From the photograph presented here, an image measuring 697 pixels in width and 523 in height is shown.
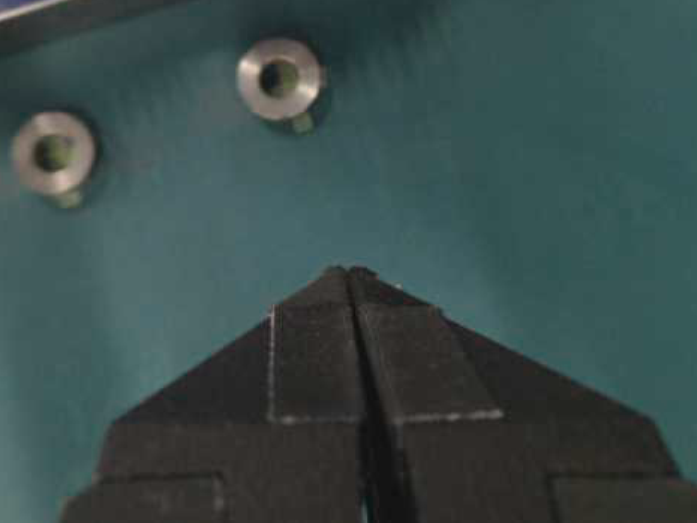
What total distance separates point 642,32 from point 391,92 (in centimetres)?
7.3

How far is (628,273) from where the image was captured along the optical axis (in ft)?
0.903

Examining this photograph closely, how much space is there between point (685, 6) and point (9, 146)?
0.199 meters

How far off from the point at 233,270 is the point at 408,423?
0.187 m

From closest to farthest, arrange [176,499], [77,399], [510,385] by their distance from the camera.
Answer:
1. [176,499]
2. [510,385]
3. [77,399]

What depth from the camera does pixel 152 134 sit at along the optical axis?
28.1cm

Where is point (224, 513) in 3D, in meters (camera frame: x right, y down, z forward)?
(-0.010, 0.020, 0.078)

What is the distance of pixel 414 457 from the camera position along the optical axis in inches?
3.58

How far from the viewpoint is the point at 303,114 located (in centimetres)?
27.9

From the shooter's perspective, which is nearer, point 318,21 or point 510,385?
point 510,385

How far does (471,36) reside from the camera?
28.2 centimetres

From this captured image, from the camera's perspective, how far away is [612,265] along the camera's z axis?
27.6 centimetres

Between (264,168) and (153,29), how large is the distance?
0.175 feet

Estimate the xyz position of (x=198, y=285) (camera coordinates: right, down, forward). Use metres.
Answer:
(-0.043, 0.007, 0.277)

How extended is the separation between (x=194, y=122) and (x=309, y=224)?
0.148 feet

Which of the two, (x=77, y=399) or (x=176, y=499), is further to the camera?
(x=77, y=399)

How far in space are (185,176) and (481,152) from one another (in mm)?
85

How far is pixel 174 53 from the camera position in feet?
0.930

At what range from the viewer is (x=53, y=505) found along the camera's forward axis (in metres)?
0.272

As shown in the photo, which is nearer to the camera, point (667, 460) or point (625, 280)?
point (667, 460)

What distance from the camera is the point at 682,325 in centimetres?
27.4

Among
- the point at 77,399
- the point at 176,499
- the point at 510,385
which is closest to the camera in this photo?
the point at 176,499

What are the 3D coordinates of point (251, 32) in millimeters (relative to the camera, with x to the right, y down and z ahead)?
(-28, -67, 284)
